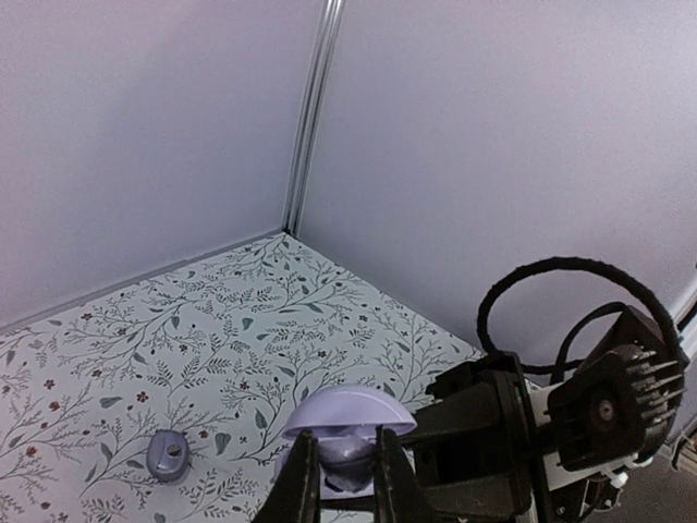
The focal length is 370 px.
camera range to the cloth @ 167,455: 33.4 centimeters.
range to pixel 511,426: 14.1 centimeters.
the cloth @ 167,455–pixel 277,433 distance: 14.3 centimeters.
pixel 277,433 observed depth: 42.8 centimeters.
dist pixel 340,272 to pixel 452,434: 64.5 centimeters.
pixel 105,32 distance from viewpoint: 38.2 centimeters.
